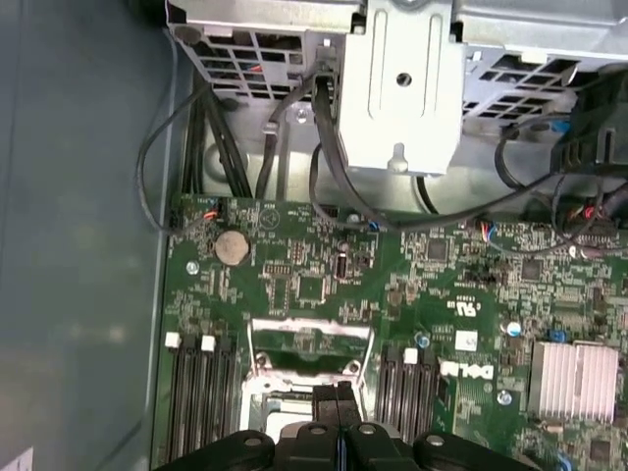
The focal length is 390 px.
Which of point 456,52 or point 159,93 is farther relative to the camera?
point 159,93

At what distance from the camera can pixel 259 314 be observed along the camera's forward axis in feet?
0.771

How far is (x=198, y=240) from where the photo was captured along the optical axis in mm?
236

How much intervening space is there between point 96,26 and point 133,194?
0.074 m

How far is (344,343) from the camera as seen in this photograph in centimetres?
23.5

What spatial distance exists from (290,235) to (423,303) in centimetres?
9.0

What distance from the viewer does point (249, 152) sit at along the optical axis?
0.828 feet

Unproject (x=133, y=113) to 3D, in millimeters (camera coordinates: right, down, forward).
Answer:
(-86, -61, 186)

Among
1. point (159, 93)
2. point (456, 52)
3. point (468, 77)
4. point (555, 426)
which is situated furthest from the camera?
point (555, 426)

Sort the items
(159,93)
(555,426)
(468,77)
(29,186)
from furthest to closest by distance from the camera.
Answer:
(555,426) → (159,93) → (468,77) → (29,186)

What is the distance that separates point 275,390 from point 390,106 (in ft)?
0.555

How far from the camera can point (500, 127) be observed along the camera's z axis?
251mm

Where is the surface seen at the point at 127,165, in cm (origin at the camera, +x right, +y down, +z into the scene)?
(-8.8, -3.5, 18.5)

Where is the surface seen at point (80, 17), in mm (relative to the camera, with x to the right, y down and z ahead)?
(-86, -82, 143)

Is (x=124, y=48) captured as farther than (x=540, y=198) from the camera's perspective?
No

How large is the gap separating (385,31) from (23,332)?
0.554 ft

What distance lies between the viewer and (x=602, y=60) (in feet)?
0.522

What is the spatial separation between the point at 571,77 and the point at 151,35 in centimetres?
19.9

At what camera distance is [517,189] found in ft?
0.720

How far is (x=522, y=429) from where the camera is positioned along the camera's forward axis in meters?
0.235

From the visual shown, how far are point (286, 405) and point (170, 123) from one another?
6.79 inches

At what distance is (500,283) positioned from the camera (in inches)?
9.22

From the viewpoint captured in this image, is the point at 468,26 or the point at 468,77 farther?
the point at 468,77
